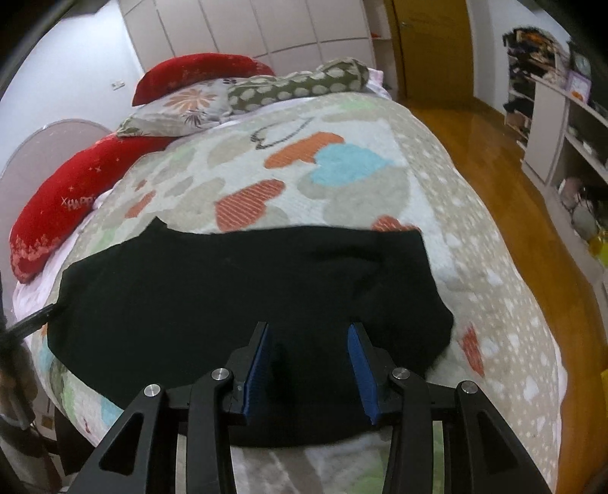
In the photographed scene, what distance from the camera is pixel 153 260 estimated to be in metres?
0.215

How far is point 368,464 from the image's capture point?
93 millimetres

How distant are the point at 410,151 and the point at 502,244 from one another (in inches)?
6.40

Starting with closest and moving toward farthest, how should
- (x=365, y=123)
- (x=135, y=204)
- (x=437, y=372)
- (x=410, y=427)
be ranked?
1. (x=410, y=427)
2. (x=437, y=372)
3. (x=365, y=123)
4. (x=135, y=204)

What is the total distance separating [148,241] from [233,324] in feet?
0.588

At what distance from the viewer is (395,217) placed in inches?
7.68

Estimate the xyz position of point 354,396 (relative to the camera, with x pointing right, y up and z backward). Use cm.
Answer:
(2.7, -7.1, -11.6)

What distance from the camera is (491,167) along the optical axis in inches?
40.80

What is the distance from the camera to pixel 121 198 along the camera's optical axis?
45.9 cm

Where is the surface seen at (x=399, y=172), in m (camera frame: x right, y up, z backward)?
(0.103, 0.107, -0.228)

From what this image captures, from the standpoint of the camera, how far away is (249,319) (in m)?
0.156

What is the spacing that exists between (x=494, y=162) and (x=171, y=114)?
1.788 meters

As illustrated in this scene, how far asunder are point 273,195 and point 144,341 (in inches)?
7.86

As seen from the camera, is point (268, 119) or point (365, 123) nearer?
point (365, 123)

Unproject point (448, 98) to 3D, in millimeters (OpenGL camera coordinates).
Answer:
(1644, 1982, -1777)

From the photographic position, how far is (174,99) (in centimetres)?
55.3

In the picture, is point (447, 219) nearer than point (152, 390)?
No

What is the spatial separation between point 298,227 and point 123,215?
441 mm

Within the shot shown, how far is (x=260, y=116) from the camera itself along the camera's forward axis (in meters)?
0.497

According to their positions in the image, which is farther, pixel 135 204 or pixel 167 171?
pixel 167 171

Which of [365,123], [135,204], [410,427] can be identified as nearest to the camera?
[410,427]

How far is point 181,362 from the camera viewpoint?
14.7cm

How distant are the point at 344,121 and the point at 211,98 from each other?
1.899 feet
